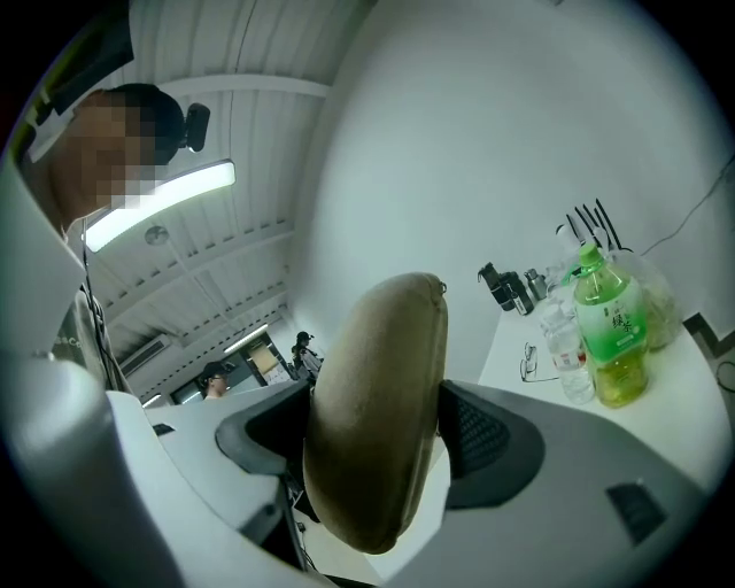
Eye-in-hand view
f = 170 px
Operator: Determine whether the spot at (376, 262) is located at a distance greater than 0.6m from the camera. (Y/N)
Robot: Y
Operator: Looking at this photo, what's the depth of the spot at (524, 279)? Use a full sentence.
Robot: The image puts the spot at (524, 279) at a depth of 0.62m.
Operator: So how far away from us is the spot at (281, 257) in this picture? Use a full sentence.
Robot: Measured from the camera, the spot at (281, 257) is 2.86m away.
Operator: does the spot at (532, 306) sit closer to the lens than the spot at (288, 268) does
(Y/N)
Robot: Y
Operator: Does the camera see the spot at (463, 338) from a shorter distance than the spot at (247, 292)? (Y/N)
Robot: Y
